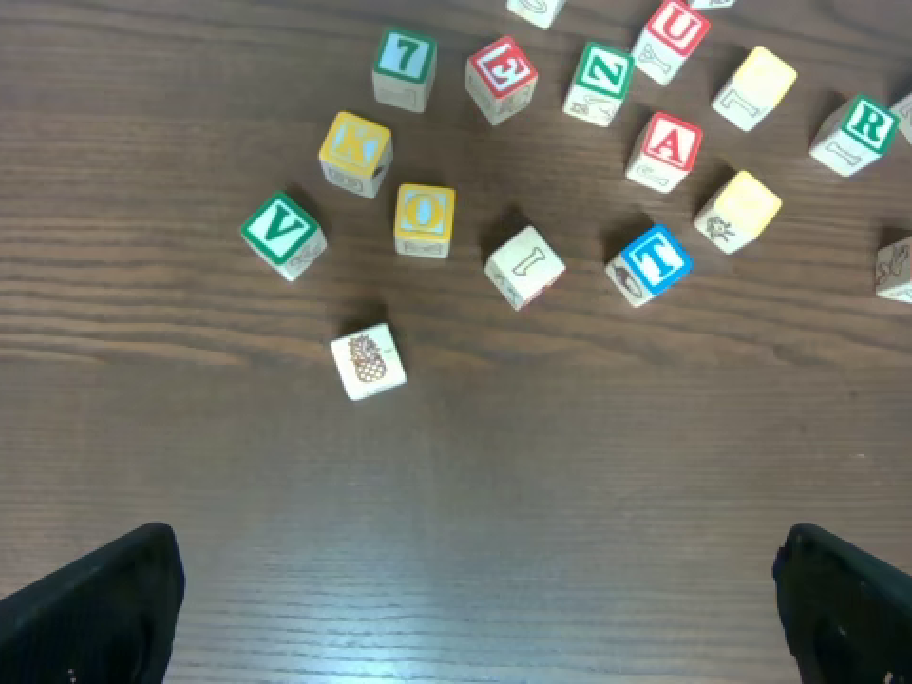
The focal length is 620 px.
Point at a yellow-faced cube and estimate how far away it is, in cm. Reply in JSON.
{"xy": [424, 200], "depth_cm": 32.6}
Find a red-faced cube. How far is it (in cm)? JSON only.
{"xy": [500, 73], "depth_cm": 34.2}
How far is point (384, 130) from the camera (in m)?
0.330
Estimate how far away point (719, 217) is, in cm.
34.6
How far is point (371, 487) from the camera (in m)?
0.330
